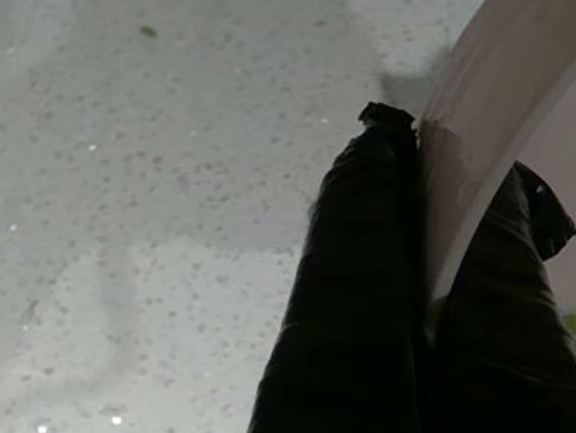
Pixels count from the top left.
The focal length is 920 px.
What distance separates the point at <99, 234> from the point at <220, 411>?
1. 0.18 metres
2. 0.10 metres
2
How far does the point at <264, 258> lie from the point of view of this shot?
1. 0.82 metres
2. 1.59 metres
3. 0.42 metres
3
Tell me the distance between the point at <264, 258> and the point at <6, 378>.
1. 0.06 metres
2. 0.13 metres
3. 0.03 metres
2
